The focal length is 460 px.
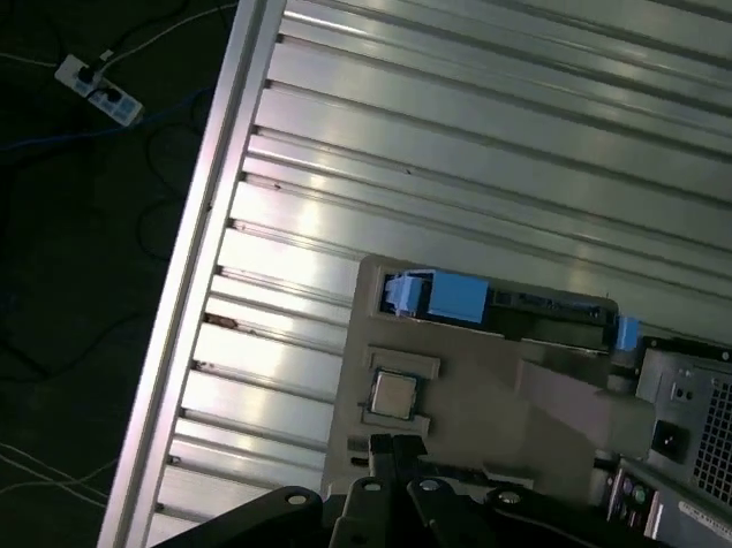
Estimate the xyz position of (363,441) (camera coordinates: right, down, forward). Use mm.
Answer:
(-2, 133, 358)

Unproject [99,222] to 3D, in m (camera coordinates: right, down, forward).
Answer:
(-0.699, -0.134, 1.189)

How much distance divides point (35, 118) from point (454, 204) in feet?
4.236

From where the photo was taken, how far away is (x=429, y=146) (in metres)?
0.382

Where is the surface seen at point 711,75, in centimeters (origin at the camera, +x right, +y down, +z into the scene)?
(29.8, -17.1, 39.2)

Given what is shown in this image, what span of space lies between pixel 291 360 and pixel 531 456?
0.693ft

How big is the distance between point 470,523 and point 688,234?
1.295ft

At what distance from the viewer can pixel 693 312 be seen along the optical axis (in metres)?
0.384

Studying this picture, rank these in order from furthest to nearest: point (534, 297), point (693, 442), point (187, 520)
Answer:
point (187, 520)
point (693, 442)
point (534, 297)

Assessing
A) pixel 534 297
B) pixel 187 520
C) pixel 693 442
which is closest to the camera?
pixel 534 297

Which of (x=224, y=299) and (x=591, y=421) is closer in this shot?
(x=591, y=421)

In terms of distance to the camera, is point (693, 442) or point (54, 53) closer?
point (693, 442)

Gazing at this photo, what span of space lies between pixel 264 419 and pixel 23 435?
1182 millimetres

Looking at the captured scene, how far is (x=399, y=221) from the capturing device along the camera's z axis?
0.379 m

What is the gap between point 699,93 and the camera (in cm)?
39.2

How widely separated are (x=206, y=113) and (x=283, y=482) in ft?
3.570

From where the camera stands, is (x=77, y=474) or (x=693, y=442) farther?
(x=77, y=474)

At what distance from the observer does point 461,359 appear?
1.204 ft

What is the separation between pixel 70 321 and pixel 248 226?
106.0 cm

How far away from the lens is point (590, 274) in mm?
382

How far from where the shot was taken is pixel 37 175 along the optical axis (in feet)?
3.889

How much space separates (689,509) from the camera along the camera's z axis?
0.290 metres

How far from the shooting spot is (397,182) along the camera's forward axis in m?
0.381
